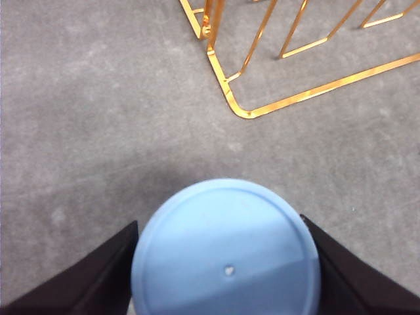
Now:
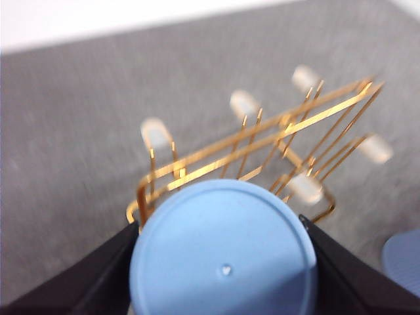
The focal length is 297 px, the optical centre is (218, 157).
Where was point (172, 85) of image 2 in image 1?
out of view
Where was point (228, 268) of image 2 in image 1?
moved
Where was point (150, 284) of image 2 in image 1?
moved
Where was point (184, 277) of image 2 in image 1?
moved
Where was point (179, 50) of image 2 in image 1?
out of view
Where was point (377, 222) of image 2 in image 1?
out of view
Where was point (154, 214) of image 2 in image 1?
moved
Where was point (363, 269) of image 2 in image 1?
on the gripper
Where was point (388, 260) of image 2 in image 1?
out of view
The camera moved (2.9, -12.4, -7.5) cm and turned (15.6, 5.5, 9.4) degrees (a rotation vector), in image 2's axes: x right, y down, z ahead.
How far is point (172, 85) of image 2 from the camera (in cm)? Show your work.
Match in image 1: out of view, so can't triangulate
Depth by eye ≈ 46.4 cm
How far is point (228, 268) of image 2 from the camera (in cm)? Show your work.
Match in image 1: it moved, so can't triangulate
Depth by eye ≈ 9.2 cm
